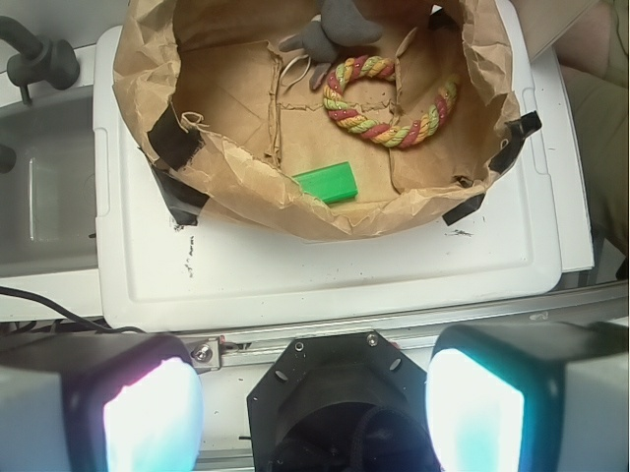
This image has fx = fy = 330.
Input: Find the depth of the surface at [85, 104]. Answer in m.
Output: About 0.318 m
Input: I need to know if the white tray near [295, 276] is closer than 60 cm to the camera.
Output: Yes
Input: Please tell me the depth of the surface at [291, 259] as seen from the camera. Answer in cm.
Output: About 28.5 cm
